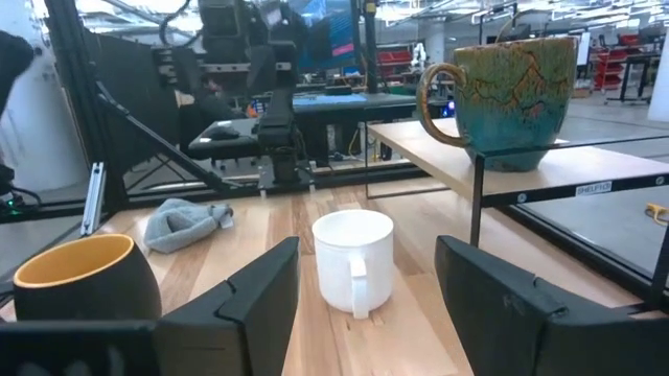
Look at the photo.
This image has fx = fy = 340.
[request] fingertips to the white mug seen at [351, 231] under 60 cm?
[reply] Yes
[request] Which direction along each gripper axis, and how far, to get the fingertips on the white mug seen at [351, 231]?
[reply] Right: 0.8 cm; down: 13.2 cm; forward: 26.4 cm
